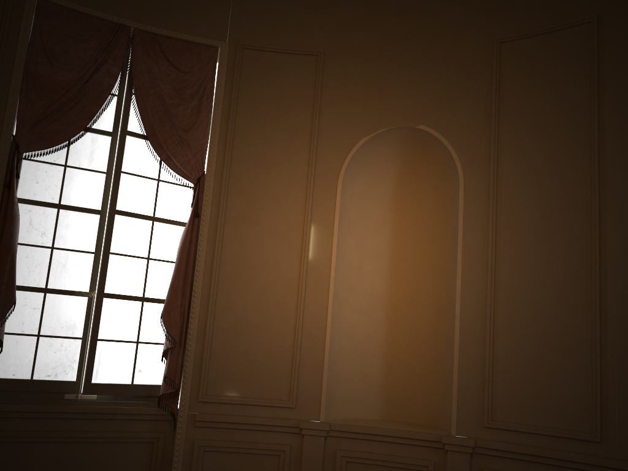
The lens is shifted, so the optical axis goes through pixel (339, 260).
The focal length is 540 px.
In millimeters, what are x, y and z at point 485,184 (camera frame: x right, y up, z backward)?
(1053, 545, -3914)

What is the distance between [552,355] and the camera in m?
3.50

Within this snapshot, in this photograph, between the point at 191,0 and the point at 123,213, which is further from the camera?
the point at 191,0

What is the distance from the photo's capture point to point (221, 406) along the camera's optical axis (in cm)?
394

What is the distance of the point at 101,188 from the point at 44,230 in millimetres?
504

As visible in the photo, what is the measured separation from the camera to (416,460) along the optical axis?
3719 millimetres

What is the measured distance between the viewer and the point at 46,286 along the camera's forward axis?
153 inches

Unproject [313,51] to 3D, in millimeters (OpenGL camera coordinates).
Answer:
(-210, 1691, -4392)

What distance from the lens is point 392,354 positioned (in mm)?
4364

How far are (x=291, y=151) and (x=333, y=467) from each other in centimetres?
239

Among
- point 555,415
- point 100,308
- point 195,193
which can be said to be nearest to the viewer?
point 555,415

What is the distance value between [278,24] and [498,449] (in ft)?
11.9

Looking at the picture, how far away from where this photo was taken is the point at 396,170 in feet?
14.9

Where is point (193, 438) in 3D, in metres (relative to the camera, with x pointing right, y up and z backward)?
(-1.04, -1.27, -3.88)

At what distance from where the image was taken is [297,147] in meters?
4.28

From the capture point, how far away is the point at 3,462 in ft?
12.0

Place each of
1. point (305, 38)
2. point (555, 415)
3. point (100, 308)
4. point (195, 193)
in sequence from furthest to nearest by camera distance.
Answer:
point (305, 38) → point (195, 193) → point (100, 308) → point (555, 415)

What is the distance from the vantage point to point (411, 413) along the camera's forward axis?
423 cm

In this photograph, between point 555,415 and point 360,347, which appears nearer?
point 555,415

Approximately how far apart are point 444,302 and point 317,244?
3.51 feet

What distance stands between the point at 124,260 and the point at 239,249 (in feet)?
2.78

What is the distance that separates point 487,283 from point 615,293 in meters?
0.80

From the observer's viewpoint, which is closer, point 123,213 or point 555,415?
point 555,415
